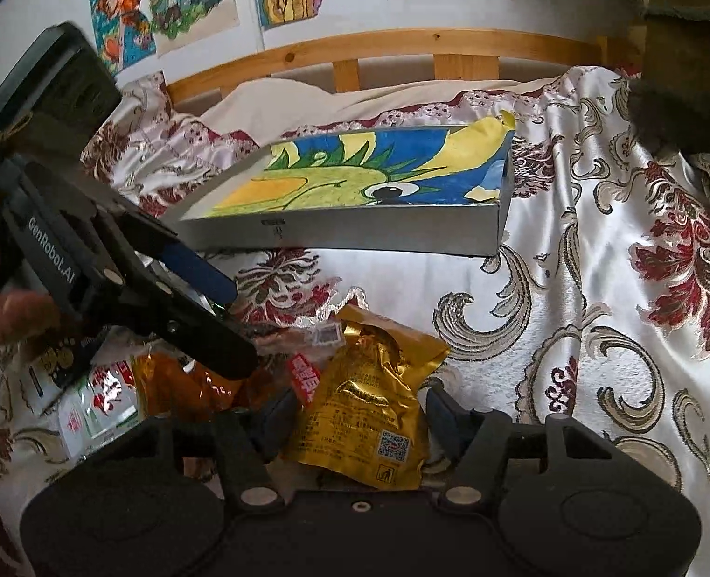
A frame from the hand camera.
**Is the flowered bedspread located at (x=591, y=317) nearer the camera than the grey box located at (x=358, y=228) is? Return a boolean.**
True

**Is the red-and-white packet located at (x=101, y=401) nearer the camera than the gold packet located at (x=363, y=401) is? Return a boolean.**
False

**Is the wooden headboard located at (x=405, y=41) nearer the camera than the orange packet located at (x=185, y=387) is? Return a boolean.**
False

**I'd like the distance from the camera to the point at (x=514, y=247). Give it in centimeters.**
Looks like 22.0 centimeters.

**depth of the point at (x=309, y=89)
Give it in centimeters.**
I'd estimate 57.3 centimeters.

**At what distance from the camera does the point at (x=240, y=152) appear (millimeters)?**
I'd say 512 millimeters.

